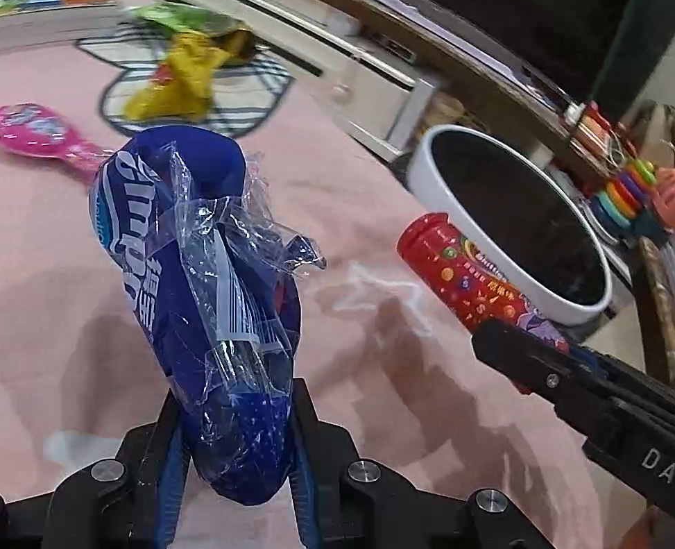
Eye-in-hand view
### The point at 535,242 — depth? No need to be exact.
0.41 m

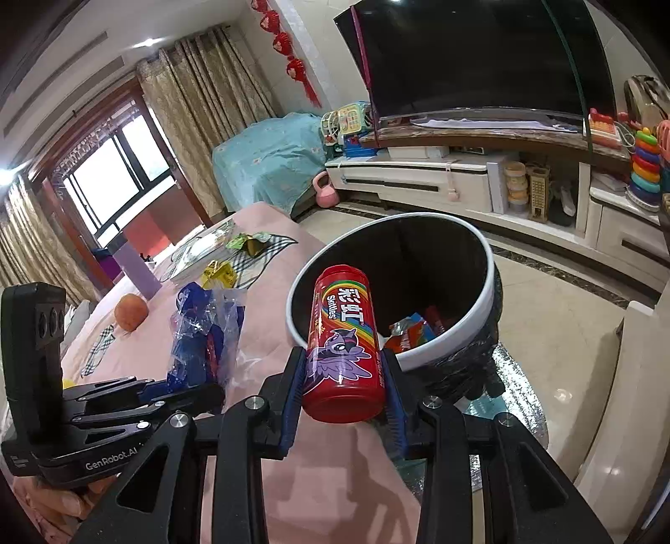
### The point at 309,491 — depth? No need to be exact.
0.13 m

